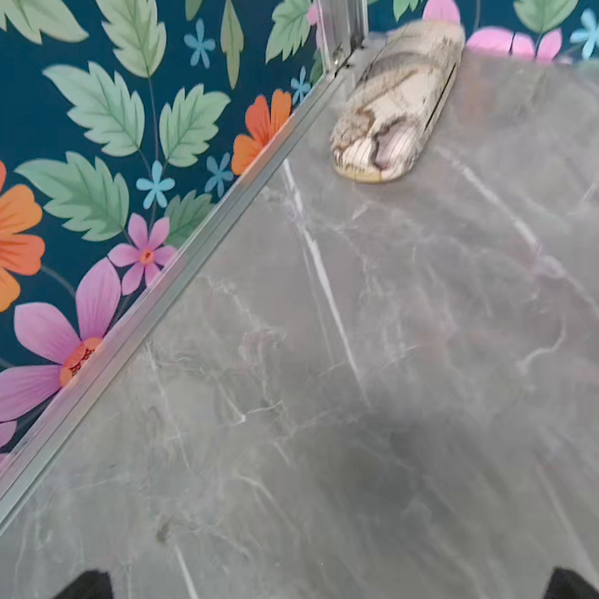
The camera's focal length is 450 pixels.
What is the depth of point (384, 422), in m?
0.23
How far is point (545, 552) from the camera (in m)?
0.20
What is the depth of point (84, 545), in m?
0.23
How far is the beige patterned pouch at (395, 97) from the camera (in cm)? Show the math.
Real size ~ 7.0 cm
Edges: (357, 79), (439, 118)
Size in the image = sqrt((439 - 357)**2 + (118 - 79)**2) = 91 px
Depth = focal length * real size / size in the image = 450 * 7.0 / 91 = 34.6 cm
